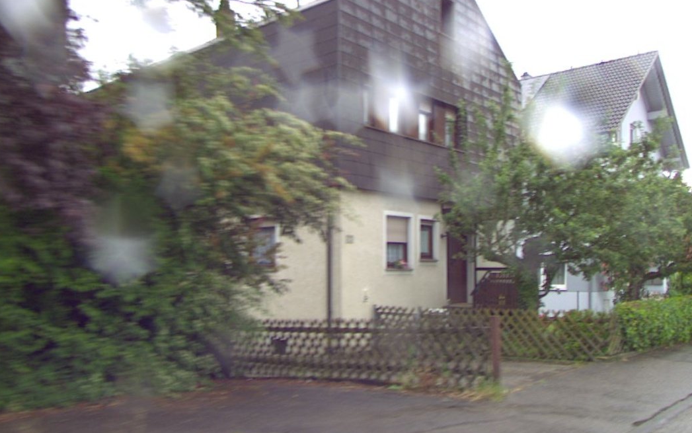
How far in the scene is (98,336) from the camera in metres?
6.99

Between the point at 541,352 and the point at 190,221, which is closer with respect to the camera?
the point at 190,221

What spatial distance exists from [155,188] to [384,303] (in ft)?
26.7

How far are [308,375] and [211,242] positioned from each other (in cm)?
265

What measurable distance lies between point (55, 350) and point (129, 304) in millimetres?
986

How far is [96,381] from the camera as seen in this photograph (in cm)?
659

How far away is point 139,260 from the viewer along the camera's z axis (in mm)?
6983

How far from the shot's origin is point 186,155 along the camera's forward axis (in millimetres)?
7606

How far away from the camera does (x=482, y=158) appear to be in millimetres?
15040

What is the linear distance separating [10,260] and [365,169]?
9.44 meters

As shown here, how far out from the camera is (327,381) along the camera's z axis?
9080 mm

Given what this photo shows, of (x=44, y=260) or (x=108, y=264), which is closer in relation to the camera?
(x=44, y=260)

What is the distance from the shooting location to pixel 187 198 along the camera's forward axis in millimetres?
7869

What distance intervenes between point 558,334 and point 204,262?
701cm

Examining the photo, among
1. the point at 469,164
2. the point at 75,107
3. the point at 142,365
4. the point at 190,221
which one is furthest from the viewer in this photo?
the point at 469,164

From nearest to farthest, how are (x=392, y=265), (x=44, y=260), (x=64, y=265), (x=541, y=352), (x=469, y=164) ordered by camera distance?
(x=44, y=260) → (x=64, y=265) → (x=541, y=352) → (x=392, y=265) → (x=469, y=164)

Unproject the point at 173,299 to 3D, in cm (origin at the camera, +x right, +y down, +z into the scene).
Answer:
(-211, 98, 784)

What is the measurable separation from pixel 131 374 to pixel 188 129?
2.71 metres

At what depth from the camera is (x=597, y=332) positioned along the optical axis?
11.3 meters

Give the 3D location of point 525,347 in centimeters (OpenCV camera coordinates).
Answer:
(354, 251, 1318)

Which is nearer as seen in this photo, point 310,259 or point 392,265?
point 310,259

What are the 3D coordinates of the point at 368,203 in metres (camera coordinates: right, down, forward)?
(0.46, -0.25, 14.34)

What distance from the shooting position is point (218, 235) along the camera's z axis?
342 inches
